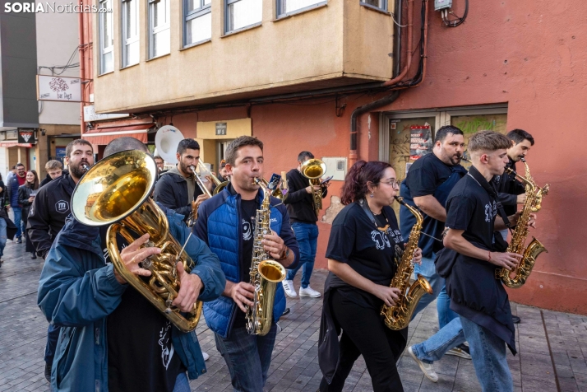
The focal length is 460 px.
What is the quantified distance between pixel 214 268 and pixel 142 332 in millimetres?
455

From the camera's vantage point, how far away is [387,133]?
7.46 meters

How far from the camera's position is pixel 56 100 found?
14.4 m

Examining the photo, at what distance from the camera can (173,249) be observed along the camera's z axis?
213cm

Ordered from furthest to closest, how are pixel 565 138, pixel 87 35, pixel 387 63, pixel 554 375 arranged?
pixel 87 35
pixel 387 63
pixel 565 138
pixel 554 375

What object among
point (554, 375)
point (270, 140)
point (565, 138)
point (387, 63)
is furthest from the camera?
point (270, 140)

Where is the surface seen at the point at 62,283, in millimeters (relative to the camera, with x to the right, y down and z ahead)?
(-980, 371, 1941)

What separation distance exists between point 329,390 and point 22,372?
10.1ft

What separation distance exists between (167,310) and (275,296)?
107 cm

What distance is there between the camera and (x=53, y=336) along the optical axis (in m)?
3.34

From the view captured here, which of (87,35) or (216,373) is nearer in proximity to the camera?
(216,373)

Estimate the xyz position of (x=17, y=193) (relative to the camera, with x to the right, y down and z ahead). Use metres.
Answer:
(-6.56, -0.07, 10.91)

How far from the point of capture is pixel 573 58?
547 centimetres

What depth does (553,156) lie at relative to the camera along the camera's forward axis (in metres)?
5.62

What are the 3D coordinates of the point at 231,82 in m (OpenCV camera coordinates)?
(-1.11, -2.03, 8.23)

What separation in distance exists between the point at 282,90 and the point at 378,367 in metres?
5.80

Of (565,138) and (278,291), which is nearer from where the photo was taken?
(278,291)

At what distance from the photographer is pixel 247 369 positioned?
2824 millimetres

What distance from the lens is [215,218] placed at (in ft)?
9.68

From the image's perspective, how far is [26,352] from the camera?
15.8 feet

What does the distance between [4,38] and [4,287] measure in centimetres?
1817

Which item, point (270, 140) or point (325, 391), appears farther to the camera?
point (270, 140)

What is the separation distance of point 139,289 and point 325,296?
1676 mm
